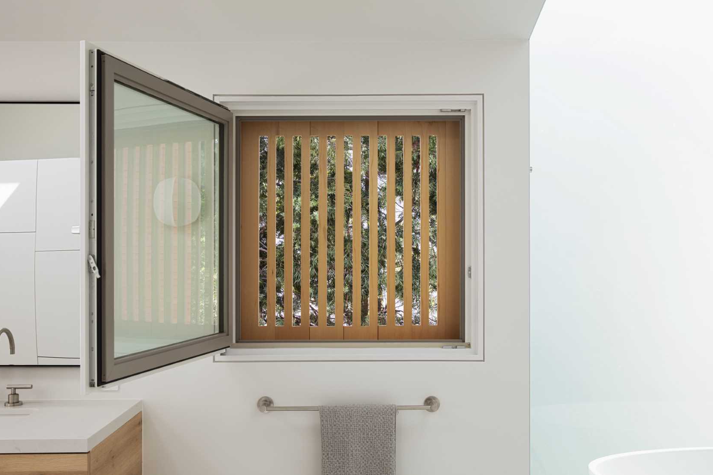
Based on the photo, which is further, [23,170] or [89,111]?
[23,170]

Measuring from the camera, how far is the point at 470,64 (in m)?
1.99

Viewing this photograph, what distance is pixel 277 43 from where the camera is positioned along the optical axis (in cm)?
199

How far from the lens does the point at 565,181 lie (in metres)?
2.33

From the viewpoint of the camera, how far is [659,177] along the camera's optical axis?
2.35 metres

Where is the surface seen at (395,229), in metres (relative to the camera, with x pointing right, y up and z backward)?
(0.16, 0.03, -2.19)

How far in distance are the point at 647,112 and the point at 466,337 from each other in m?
1.28

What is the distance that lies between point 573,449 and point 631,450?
27 centimetres

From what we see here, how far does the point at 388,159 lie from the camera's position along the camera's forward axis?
2194 millimetres

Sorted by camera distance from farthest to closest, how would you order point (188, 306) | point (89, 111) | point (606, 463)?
point (606, 463)
point (188, 306)
point (89, 111)

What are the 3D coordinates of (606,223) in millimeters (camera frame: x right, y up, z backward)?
(1074, 61, -2327)

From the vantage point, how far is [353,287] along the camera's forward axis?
2.18m

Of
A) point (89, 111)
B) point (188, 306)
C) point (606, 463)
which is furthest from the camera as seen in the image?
point (606, 463)

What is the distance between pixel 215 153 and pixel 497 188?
103 cm

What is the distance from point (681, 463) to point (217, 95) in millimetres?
2362

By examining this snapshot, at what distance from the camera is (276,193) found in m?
2.19

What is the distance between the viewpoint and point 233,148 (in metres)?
2.02

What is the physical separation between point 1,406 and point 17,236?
0.62 metres

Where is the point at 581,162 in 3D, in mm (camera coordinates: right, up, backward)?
(967, 320, -2327)

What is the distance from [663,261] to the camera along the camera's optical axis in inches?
92.0

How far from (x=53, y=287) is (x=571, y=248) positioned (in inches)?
81.7

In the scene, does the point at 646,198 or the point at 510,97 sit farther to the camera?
the point at 646,198

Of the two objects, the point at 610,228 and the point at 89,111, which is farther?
the point at 610,228
